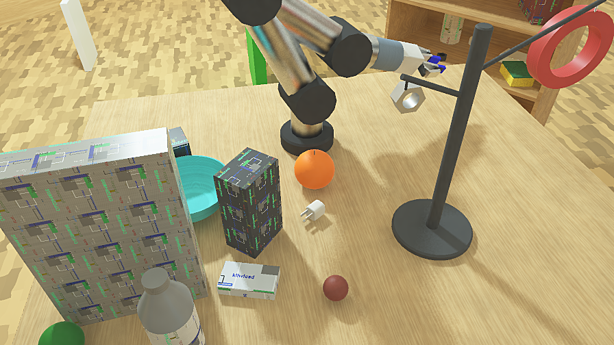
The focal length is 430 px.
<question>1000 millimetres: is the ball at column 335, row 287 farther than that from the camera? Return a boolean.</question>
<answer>False</answer>
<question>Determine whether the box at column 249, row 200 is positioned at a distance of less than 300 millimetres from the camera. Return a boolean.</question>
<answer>False</answer>
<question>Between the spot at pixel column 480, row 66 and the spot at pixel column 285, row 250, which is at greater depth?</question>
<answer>The spot at pixel column 285, row 250.</answer>
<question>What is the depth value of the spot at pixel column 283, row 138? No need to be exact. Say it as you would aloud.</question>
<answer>Nine hundred forty-six millimetres.</answer>
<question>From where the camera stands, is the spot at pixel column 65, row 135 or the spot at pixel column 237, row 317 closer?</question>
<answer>The spot at pixel column 237, row 317.</answer>
